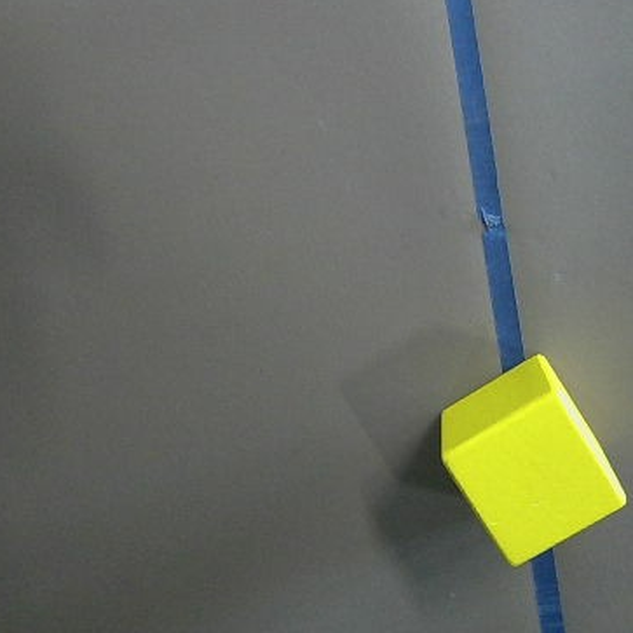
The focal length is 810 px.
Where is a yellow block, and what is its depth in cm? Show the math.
Location: (524, 457)
Opposite edges: (482, 388), (570, 535)
Apparent size = √((570 − 482)² + (535 − 388)²) = 171 px
Real size ≈ 6.2 cm
Distance = focal length × real size / apparent size = 810 × 6.2 / 171 = 29.4 cm
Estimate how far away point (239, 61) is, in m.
0.325
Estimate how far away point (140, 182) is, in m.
0.333
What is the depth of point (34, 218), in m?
0.337
